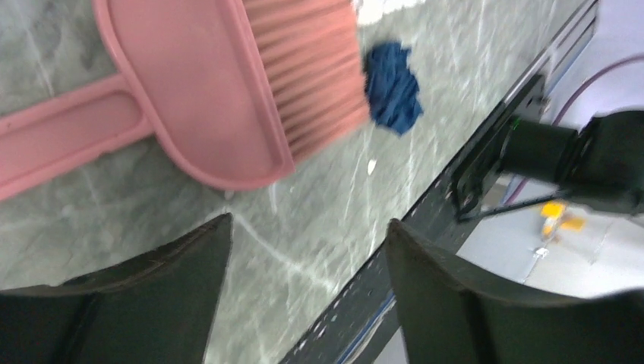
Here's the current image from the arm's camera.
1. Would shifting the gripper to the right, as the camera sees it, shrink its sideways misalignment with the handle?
No.
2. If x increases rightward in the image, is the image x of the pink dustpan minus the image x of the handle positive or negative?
Positive.
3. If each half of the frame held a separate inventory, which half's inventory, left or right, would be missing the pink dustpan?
Right.
